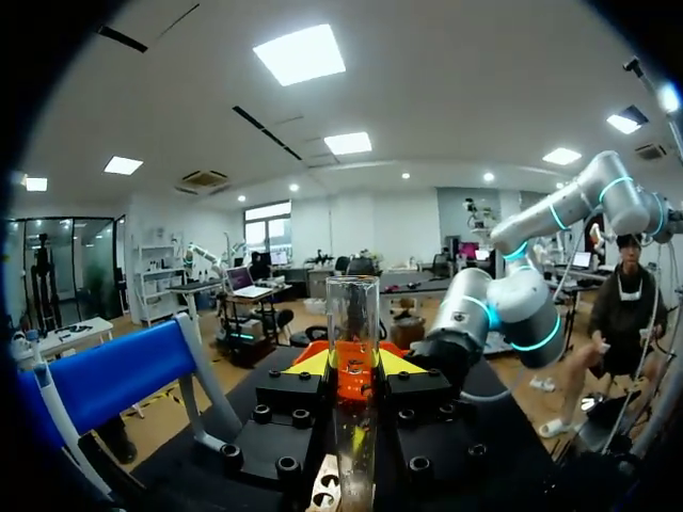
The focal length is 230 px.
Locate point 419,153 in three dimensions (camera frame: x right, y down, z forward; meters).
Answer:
(1.106, -1.899, 3.307)

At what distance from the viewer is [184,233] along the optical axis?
3.922m

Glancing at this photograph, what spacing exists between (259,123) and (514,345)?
2854 millimetres

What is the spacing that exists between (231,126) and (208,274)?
7.712 feet

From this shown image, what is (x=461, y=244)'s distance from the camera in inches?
192.42

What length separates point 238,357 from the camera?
6.900 feet

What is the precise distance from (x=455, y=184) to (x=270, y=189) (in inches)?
164.23

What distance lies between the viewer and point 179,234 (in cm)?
379.3

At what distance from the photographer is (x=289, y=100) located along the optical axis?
5.772 ft

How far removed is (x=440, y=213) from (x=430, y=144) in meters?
2.373

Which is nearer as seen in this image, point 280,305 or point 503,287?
point 503,287

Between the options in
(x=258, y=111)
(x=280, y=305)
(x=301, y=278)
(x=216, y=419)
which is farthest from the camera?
(x=301, y=278)

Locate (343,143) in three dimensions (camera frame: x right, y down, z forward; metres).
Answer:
(-0.142, -1.746, 2.852)

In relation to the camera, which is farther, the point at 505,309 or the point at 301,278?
the point at 301,278

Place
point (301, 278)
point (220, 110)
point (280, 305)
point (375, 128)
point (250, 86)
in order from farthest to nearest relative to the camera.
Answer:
1. point (301, 278)
2. point (280, 305)
3. point (375, 128)
4. point (220, 110)
5. point (250, 86)

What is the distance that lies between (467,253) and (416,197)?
1.788m

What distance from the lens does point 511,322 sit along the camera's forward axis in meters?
0.273

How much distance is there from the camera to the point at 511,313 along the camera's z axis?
0.270 meters

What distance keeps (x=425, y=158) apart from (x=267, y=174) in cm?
287.0

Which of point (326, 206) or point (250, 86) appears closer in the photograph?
point (250, 86)

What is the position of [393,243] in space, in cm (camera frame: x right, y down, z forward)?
(93.5, -55.4, 522.6)

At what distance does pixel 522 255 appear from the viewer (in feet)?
1.735

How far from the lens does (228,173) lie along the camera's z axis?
333.1cm
